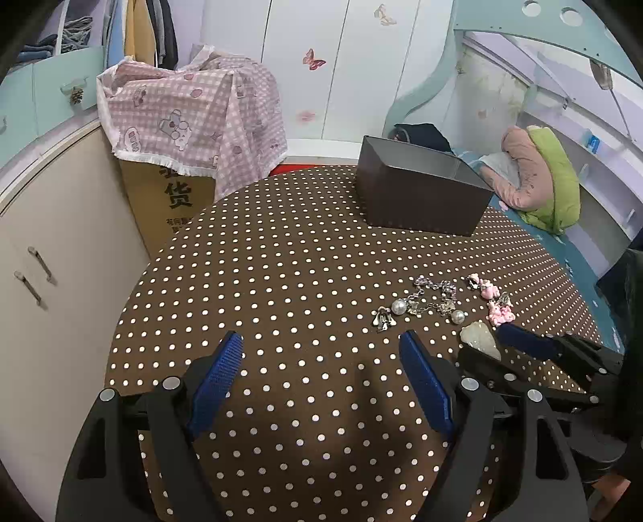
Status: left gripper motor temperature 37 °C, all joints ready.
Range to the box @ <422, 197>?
Estimated at 23 cm.

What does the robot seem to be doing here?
It seems to be getting ready to pick up or sort the small jewellery pieces on the table, perhaps into the dark box.

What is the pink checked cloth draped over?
A cardboard box

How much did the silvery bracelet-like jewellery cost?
The photo can't tell us what the jewellery cost.

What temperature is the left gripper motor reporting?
The left gripper motor is reporting 37 °C.

